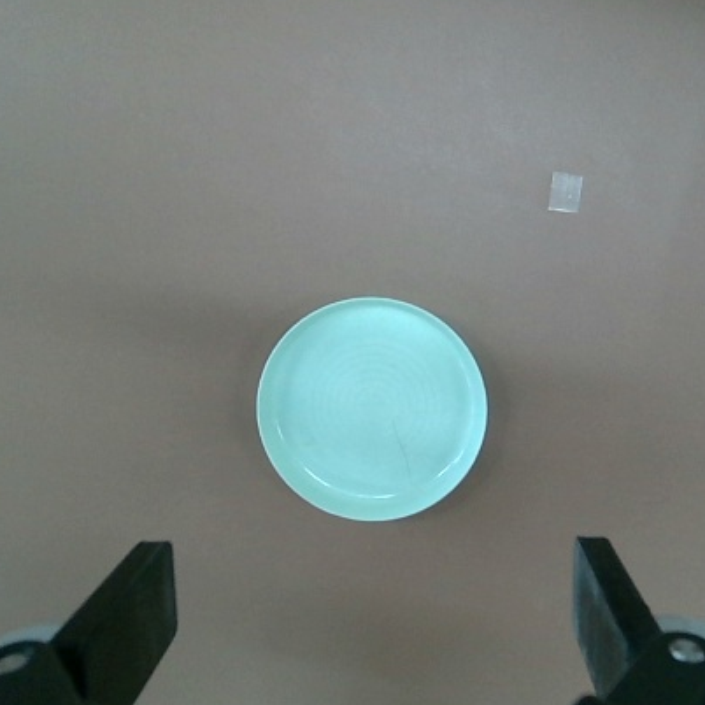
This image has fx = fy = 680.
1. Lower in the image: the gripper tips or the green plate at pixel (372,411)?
the gripper tips
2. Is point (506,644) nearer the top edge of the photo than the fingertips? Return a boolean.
false
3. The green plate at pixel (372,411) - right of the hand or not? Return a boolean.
false
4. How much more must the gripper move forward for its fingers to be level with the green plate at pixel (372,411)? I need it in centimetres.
39.1
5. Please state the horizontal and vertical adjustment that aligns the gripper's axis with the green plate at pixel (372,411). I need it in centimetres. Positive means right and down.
-2.7, 6.6
